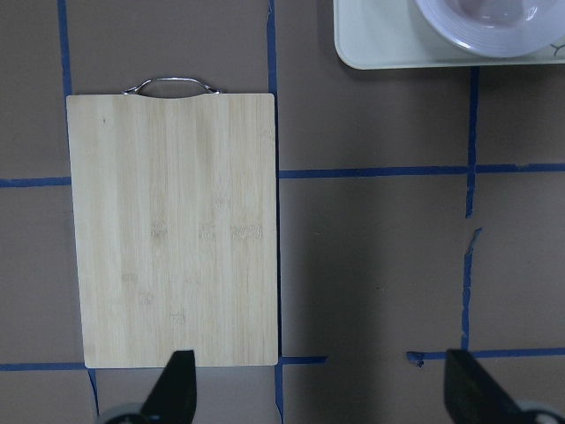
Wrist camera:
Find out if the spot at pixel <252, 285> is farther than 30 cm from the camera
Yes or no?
yes
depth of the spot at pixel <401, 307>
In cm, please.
50.5 cm
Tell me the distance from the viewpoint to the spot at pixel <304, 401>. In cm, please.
52.2 cm
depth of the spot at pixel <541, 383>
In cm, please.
52.3 cm
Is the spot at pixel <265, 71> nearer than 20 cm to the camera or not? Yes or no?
no
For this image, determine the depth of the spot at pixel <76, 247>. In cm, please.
48.4 cm
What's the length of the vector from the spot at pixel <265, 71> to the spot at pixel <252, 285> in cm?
24.8 cm
